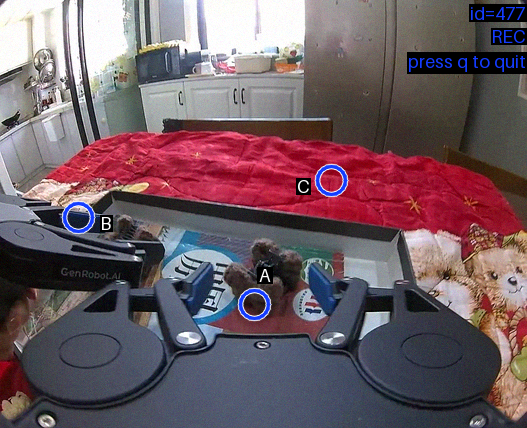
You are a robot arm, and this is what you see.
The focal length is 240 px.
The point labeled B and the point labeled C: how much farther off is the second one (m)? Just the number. 0.170
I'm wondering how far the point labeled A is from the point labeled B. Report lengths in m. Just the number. 0.161
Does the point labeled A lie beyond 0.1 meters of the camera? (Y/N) Y
